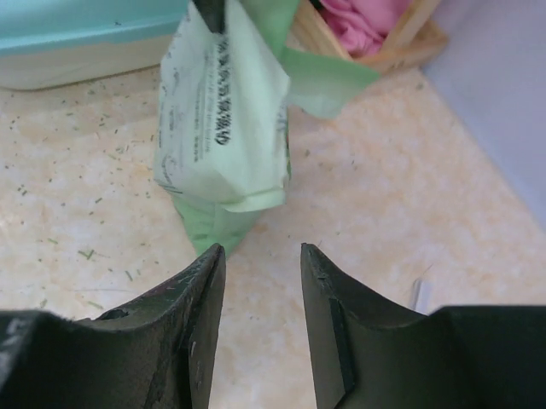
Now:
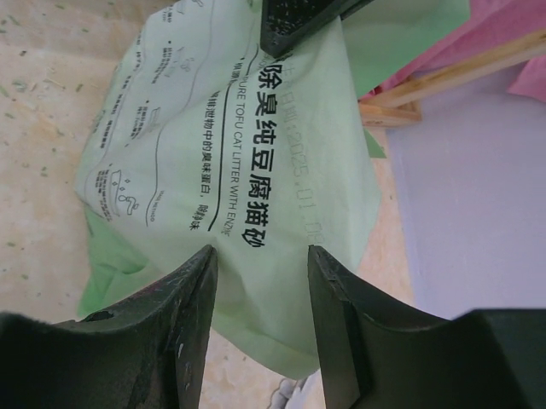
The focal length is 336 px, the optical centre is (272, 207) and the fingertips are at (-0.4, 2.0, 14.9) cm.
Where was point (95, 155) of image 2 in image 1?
[157, 154]
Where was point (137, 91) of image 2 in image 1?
[167, 105]
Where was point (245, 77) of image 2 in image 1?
[211, 56]
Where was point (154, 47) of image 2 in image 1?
[168, 77]
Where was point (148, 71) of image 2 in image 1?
[169, 92]
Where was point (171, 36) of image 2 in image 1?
[174, 64]
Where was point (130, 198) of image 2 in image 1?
[173, 159]
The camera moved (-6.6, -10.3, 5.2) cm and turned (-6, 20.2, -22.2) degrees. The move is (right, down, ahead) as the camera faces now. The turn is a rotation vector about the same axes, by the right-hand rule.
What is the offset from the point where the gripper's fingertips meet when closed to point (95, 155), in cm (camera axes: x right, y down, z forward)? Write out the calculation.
Same point in image 1: (157, 154)
Lens distortion: small
Corrected for the turn = (157, 154) rotated by (6, -20.2, 22.2) degrees = (42, 27)
Disparity in y = 27 - 155 = -128 px
Pixels from centre = 27 - 207 = -180 px
Depth = (focal length * move down - pixels from centre * move ahead) / disparity = (336 * (-10.3) - (-180) * 5.2) / (-128) = (-3460.8 - (-936)) / (-128) = -2524.8 / (-128) = 19.7 cm
Right of the camera = (x - centre x) * depth / focal length = (95 - 272) * 19.7 / 336 = -10.4 cm
Down from the camera = (y - centre y) * depth / focal length = (155 - 207) * 19.7 / 336 = -3.0 cm
From the fingertips = (right, down, depth) - fingertips = (-10.4, -3.0, 19.7) - (-0.4, 2.0, 14.9) = (-10.0, -5.0, 4.8) cm
Would the fingertips close on that exact spot? no
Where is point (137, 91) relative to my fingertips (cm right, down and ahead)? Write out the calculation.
Same point in image 1: (167, 105)
Lens distortion: small
Corrected for the turn = (167, 105) rotated by (6, -20.2, 22.2) degrees = (78, -23)
Disparity in y = -23 - 91 = -114 px
Pixels from centre = -23 - 207 = -230 px
Depth = (focal length * move down - pixels from centre * move ahead) / disparity = (336 * (-10.3) - (-230) * 5.2) / (-114) = (-3460.8 - (-1196)) / (-114) = -2264.8 / (-114) = 19.9 cm
Right of the camera: about -8.1 cm
Down from the camera: about -6.9 cm
From the fingertips = (right, down, depth) - fingertips = (-8.1, -6.9, 19.9) - (-0.4, 2.0, 14.9) = (-7.7, -8.9, 5.0) cm
Would the fingertips close on that exact spot? no
